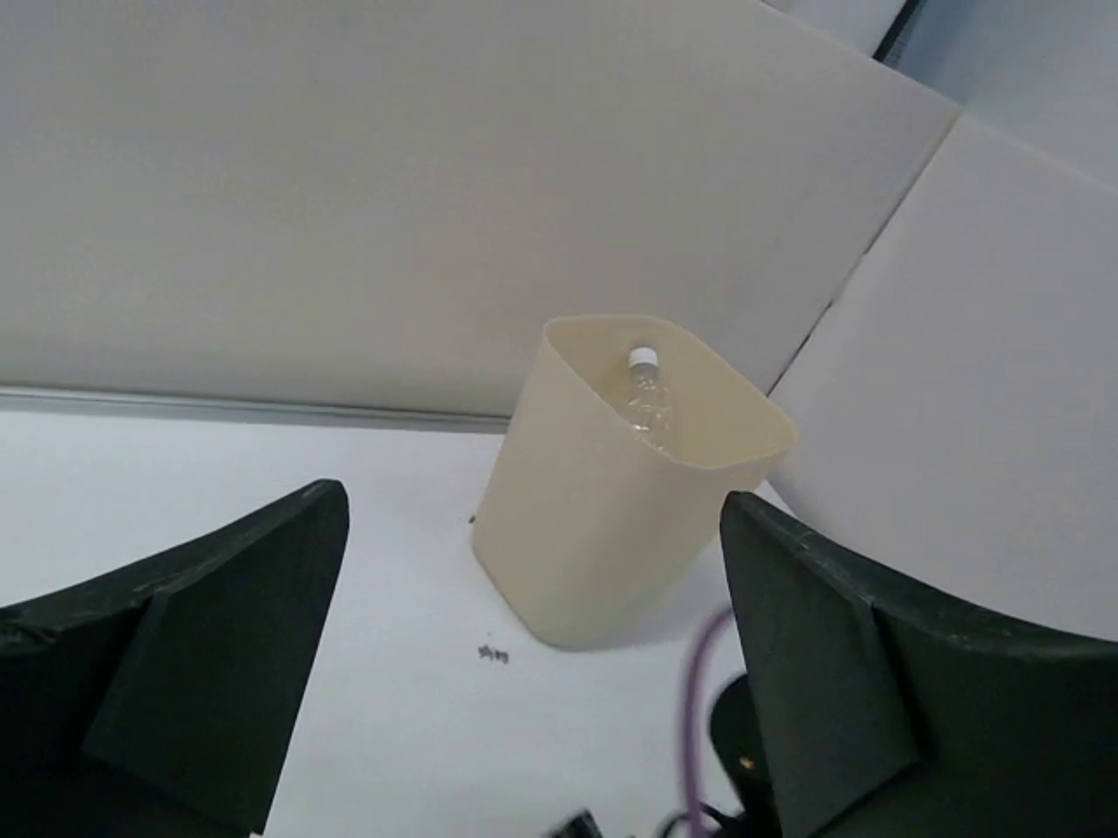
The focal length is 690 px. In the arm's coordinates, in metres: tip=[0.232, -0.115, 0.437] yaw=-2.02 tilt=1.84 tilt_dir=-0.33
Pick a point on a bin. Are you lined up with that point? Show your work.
Bin: at (596, 519)
Spot straight below the gripper: below the image
Offset right in the image ≈ 0.138 m
Offset up in the image ≈ 0.306 m
Image right, in the arm's axes = (cos(yaw), sin(yaw)) = (cos(-2.02), sin(-2.02)) = (-0.434, -0.901)
Image up, in the arm's axes = (-sin(yaw), cos(yaw)) = (0.901, -0.434)
Move = offset right · image right + offset up · image up = 0.138 · (-0.434, -0.901) + 0.306 · (0.901, -0.434) = (0.216, -0.257) m
Goal = tip + move = (0.232, -0.115) + (0.216, -0.257) = (0.448, -0.372) m
Distance to move = √(0.216² + (-0.257)²) = 0.336 m
Lined up (within 0.02 m)? 0.336 ≥ 0.02, so no
